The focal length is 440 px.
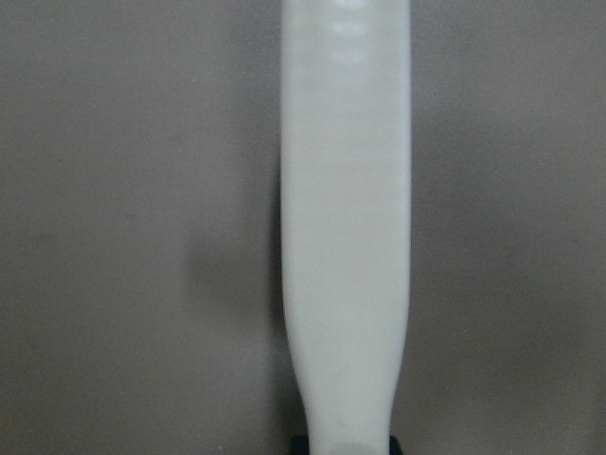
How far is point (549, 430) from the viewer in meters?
0.22

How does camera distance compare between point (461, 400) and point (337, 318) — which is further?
point (461, 400)

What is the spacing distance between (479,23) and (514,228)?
10.6 centimetres

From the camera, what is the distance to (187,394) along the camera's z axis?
0.23 meters

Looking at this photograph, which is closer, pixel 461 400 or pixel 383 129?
pixel 383 129

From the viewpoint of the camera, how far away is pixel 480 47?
22.2 cm

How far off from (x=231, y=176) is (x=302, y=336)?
0.390ft

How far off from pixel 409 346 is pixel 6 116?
9.58 inches

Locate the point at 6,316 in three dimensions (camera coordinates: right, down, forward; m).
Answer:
(-0.157, 0.047, 0.230)

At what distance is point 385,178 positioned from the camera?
13.0 centimetres

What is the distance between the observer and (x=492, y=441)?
220 mm

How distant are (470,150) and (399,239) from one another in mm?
116

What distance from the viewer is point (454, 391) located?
0.22 m

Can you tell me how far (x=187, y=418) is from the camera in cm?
22.5

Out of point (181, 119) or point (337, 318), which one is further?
point (181, 119)

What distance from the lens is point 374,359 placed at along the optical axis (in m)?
0.13

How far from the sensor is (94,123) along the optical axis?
0.23 m

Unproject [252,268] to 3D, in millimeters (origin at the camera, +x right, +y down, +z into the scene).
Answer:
(-27, 22, 226)

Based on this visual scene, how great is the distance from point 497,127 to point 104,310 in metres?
0.22

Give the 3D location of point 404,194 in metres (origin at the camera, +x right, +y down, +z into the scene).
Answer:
(0.030, -0.009, 0.133)

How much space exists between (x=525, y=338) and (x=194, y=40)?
228 mm
